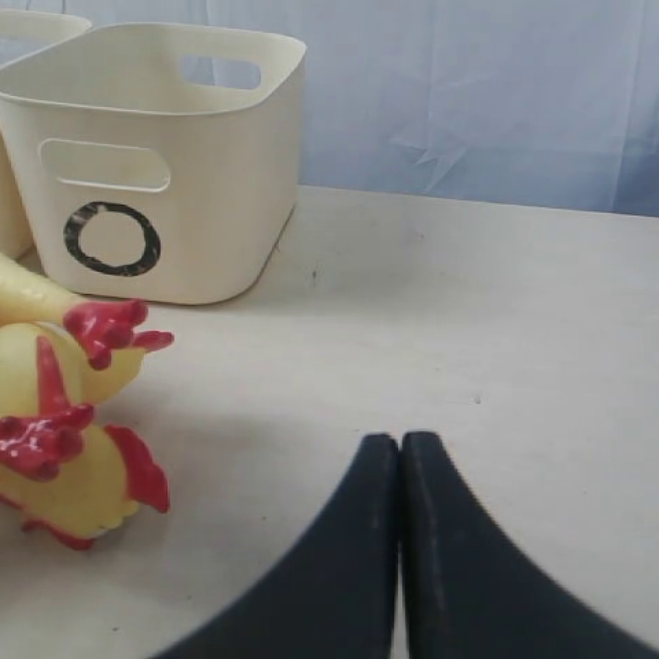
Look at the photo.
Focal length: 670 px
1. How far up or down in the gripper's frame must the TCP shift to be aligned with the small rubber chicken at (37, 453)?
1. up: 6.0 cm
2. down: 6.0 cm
2
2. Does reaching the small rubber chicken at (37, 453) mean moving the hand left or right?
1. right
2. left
2
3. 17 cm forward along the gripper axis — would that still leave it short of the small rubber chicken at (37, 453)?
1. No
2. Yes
1
